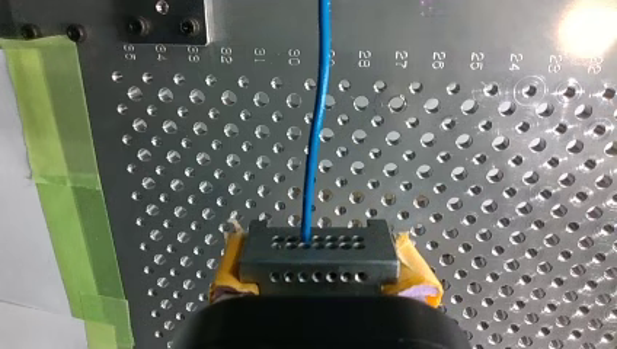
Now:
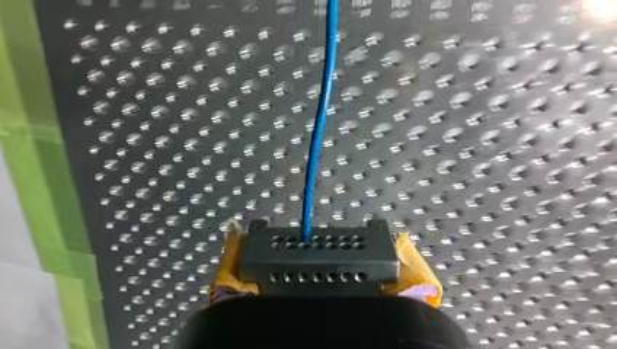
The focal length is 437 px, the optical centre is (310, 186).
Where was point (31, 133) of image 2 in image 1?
[70, 181]
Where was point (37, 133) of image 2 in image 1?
[75, 181]
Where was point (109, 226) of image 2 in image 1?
[146, 270]
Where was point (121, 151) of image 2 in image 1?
[162, 197]
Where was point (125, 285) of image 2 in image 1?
[159, 331]
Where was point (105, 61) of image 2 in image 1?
[152, 110]
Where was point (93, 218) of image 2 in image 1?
[129, 263]
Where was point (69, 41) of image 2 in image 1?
[117, 91]
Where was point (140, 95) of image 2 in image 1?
[186, 141]
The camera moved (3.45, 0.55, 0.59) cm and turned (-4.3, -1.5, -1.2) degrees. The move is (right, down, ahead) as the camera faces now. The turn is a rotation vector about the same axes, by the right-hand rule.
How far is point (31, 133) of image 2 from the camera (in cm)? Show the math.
Match in image 1: (70, 181)
Lens distortion: small
With the camera's turn undone = (70, 181) rotated by (4.3, 1.5, 1.2) degrees = (84, 144)
Parallax in x = 84 - 31 = 53 px
Pixels from centre = 84 - 310 = -226 px
Depth = (focal length * move right - pixels from centre * move ahead) / parallax = (437 * 3.45 - (-226) * 0.59) / 53 = (1507.65 - (-133.34)) / 53 = 1640.99 / 53 = 31.0 cm
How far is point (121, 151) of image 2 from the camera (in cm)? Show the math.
Match in image 1: (162, 197)
Lens distortion: small
With the camera's turn undone = (162, 197) rotated by (4.3, 1.5, 1.2) degrees = (175, 161)
Parallax in x = 175 - 121 = 54 px
Pixels from centre = 175 - 310 = -135 px
Depth = (focal length * move right - pixels from centre * move ahead) / parallax = (437 * 3.45 - (-135) * 0.59) / 54 = (1507.65 - (-79.65)) / 54 = 1587.3 / 54 = 29.4 cm
